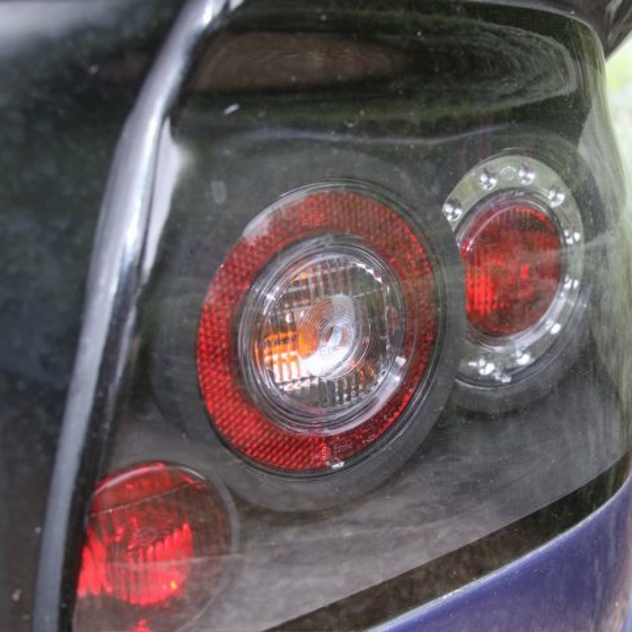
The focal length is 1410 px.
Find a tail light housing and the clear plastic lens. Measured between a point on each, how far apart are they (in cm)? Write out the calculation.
Tail light housing: pixel (319, 333), depth ≈ 58.2 cm
Clear plastic lens: pixel (323, 337), depth ≈ 58.4 cm
Gap in the image plane ≈ 0.2 cm
Depth gap = 58.4 − 58.2 = 0.2 cm
Distance = √(gap in the image plane² + depth gap²) = √(0.2² + 0.2²) = 0.3 cm
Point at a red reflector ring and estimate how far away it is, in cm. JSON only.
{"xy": [259, 262], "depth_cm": 55.9}
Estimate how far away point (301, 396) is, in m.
0.583
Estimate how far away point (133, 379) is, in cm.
53.0
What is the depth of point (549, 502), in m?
0.671
